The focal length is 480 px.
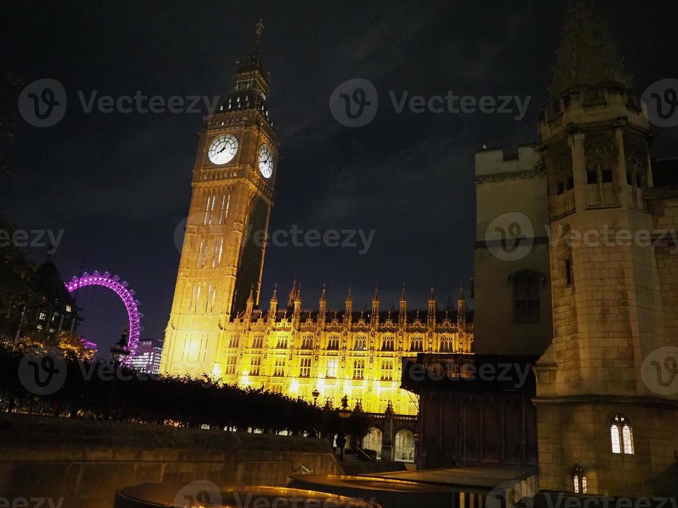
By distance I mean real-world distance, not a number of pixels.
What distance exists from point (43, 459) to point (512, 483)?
10.4m

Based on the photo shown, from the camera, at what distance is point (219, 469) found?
1475cm

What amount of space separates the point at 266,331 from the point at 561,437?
66032mm

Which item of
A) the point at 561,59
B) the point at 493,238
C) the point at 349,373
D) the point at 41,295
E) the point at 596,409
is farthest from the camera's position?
the point at 349,373

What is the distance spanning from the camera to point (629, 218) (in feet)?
48.5

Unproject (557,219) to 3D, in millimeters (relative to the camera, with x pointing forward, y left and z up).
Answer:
(16312, -7431, 1182)

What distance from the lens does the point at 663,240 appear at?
1462cm

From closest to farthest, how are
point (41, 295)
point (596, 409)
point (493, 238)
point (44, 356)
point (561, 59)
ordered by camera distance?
point (41, 295)
point (596, 409)
point (44, 356)
point (561, 59)
point (493, 238)

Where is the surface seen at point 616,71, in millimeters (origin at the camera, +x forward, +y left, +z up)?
(17085, -9924, 6508)

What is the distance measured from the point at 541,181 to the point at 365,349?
49247 mm

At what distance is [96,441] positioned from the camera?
11.1 m

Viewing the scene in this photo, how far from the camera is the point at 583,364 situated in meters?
14.0

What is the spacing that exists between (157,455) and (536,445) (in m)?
17.3

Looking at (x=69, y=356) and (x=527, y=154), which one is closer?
(x=69, y=356)

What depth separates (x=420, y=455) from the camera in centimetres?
2359

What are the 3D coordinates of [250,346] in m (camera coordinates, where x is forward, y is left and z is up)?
(76.75, 14.06, -14.66)

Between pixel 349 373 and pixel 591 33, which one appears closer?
pixel 591 33

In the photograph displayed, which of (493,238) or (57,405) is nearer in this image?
(57,405)

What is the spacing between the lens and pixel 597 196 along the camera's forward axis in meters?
15.4

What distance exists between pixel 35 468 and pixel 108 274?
2796 inches

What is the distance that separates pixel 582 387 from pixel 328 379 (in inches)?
2353

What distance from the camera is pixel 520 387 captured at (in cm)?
2181

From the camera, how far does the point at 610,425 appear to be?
13.2 metres
